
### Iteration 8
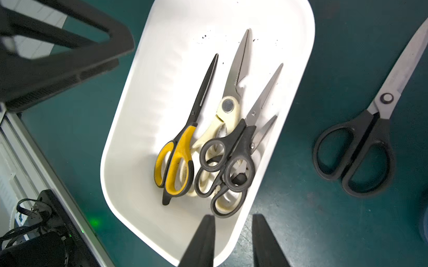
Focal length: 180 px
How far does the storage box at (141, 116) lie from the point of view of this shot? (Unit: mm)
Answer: ~211 mm.
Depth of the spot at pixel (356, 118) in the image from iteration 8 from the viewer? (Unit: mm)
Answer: ~164 mm.
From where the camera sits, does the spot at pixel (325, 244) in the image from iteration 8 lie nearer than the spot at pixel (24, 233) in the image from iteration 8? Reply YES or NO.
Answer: YES.

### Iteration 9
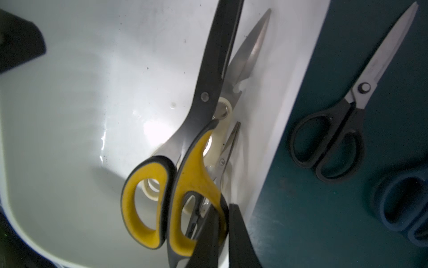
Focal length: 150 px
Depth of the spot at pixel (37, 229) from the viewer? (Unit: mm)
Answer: ~114 mm.
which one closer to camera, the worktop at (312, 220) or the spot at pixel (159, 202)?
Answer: The spot at pixel (159, 202).

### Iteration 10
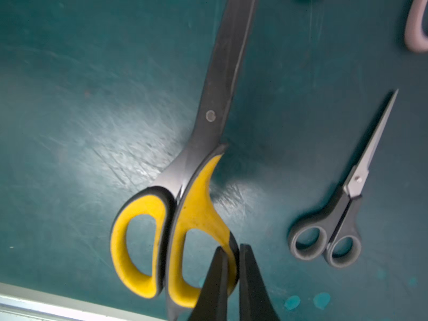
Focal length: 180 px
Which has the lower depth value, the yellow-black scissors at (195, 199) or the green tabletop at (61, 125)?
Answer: The yellow-black scissors.
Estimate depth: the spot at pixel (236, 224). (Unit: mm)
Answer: ~148 mm.
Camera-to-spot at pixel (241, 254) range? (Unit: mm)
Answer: ~82 mm.
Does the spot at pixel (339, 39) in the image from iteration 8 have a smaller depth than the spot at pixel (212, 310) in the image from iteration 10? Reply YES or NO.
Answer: NO.

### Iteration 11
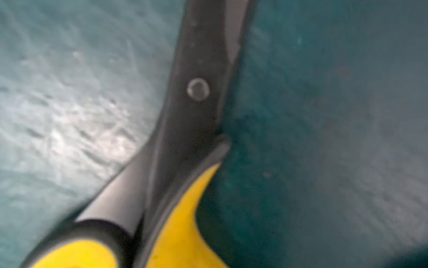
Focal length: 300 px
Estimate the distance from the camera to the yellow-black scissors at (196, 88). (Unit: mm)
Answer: ~72 mm.
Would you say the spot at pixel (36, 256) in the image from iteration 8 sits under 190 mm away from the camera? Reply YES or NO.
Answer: NO.

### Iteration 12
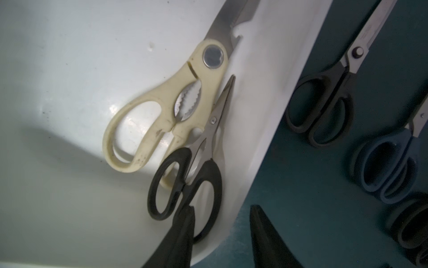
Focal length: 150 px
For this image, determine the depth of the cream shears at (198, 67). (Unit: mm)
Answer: ~114 mm.
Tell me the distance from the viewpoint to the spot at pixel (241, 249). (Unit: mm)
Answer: ~163 mm.
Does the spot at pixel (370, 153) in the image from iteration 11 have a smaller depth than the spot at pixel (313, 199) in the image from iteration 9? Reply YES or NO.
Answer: YES.
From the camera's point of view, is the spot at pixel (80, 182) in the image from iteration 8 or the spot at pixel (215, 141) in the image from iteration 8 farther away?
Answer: The spot at pixel (80, 182) in the image from iteration 8.
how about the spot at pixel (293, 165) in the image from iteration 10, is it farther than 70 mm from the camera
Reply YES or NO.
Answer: YES.
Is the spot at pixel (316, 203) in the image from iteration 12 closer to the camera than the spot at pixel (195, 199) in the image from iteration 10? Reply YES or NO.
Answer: NO.
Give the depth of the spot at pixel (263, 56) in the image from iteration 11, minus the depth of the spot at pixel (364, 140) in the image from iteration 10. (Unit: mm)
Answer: -58 mm.
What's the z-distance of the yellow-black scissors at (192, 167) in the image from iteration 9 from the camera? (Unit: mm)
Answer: ~84 mm.
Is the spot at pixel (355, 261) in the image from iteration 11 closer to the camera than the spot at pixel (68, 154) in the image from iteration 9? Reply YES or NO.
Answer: YES.
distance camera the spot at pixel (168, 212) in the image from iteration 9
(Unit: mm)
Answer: ~87 mm.
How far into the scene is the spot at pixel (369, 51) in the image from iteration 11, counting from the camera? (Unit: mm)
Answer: ~71 mm.
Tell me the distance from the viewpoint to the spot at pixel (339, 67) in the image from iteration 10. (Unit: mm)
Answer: ~118 mm.
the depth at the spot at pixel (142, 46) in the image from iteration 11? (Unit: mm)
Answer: ~72 mm.
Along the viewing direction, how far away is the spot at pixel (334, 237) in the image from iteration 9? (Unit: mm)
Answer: ~158 mm.
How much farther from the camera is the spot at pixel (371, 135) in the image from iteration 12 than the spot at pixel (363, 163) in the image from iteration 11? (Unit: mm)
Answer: 80 mm.
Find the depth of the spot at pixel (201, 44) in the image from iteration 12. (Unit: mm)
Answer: ~115 mm.
